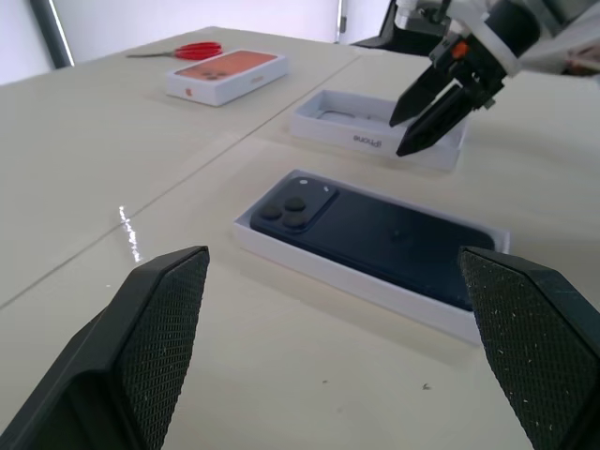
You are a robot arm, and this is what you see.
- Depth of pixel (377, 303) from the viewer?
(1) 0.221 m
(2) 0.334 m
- 1
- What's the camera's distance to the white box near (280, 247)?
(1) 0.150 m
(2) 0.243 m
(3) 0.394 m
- 2
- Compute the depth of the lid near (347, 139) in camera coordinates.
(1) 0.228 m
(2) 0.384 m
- 2
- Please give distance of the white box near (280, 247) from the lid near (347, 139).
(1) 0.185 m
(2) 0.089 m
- 1
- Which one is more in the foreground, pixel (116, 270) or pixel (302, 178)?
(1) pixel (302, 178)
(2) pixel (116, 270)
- 2
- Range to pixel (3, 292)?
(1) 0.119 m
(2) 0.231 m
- 2
